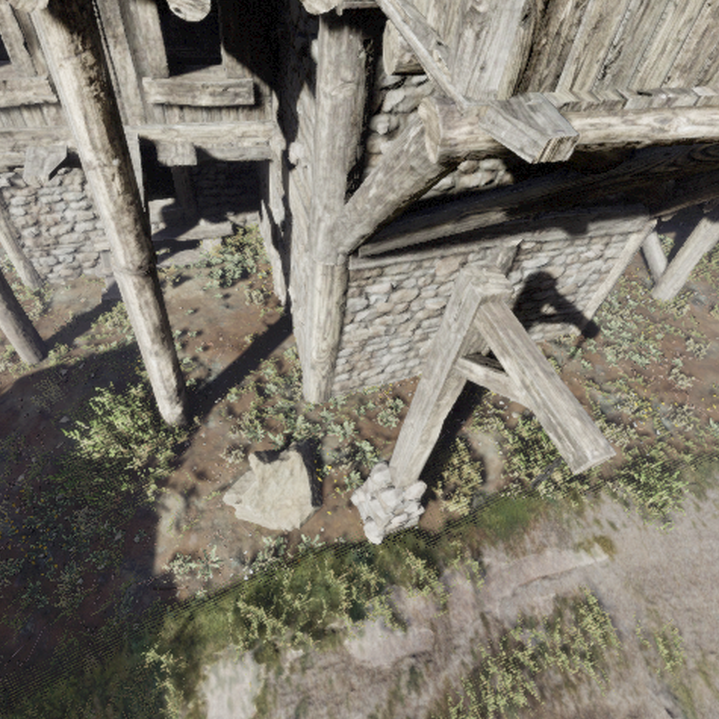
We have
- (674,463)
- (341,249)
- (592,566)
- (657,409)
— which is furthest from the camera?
(657,409)

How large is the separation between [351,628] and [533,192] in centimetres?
556

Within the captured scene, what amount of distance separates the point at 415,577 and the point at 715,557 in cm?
420

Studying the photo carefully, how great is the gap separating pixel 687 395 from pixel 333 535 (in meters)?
6.61

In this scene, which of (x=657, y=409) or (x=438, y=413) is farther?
(x=657, y=409)

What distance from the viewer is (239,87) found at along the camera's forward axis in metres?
6.39

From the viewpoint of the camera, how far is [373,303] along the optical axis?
6766 millimetres

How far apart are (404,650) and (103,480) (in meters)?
4.71

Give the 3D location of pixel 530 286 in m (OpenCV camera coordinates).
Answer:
(2.69, -1.15, 7.54)

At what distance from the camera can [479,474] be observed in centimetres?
735

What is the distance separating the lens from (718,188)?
19.1 feet

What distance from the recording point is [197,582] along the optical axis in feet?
22.3

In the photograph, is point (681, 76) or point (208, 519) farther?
point (208, 519)

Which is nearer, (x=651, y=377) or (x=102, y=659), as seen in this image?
(x=102, y=659)

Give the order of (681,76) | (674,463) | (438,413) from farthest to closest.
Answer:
(674,463) > (438,413) > (681,76)

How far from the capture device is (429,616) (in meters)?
6.26

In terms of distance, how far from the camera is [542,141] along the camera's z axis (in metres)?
2.28

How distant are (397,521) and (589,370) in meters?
4.63

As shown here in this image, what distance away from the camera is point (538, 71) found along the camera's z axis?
243 centimetres

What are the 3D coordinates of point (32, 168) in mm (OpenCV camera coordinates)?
(-4164, -2442, 6137)

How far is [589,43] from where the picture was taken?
238 cm

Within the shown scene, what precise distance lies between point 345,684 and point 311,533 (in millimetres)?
1886

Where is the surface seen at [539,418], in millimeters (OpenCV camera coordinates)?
(1149, 370, 3087)
